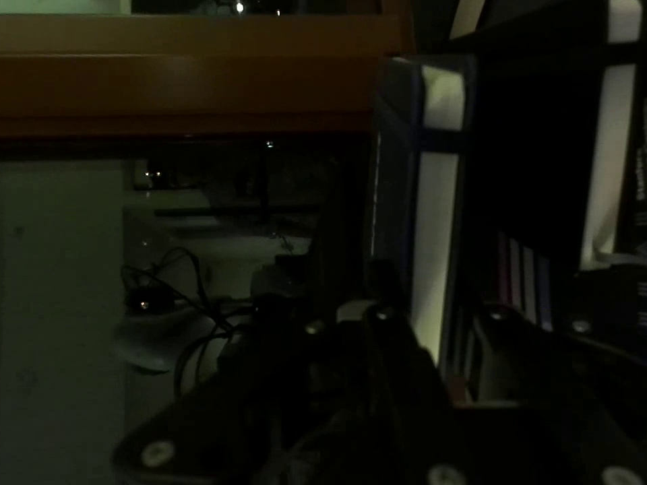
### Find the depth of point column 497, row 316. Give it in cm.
12.7

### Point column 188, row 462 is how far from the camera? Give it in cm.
8.1

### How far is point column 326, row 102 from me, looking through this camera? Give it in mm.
365

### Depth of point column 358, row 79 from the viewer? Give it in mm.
337

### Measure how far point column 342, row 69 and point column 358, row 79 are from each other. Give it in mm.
19

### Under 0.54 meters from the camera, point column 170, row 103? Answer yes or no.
Yes

